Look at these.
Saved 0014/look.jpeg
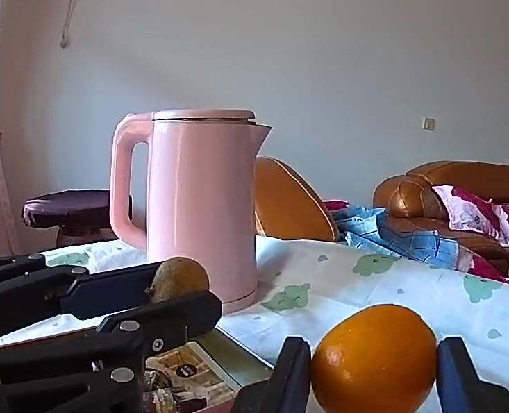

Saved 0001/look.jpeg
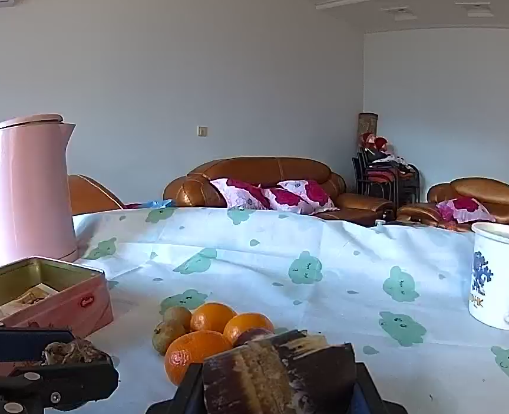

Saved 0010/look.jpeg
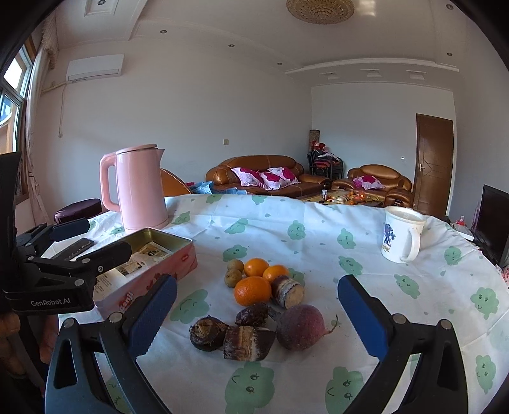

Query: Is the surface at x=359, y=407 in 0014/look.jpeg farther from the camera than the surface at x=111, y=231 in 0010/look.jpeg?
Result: no
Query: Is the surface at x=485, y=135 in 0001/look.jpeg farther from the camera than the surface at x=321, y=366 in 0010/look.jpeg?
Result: yes
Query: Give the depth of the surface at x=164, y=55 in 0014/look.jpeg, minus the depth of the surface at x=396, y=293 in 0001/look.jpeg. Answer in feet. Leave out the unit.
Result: 6.7
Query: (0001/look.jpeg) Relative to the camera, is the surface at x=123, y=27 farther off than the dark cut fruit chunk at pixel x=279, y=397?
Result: yes
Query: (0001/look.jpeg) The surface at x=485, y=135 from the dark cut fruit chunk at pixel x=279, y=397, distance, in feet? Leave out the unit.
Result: 14.6
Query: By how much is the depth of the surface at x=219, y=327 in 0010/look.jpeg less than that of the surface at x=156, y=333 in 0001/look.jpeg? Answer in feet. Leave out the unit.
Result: 0.3
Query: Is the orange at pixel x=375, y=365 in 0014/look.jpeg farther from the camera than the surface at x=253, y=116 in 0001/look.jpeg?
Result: no
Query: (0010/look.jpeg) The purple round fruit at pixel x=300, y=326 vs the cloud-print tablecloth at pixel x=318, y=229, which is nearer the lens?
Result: purple round fruit
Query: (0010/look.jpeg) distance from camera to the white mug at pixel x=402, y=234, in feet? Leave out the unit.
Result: 1.0
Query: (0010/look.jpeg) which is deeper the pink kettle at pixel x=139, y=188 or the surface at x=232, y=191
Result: surface at x=232, y=191
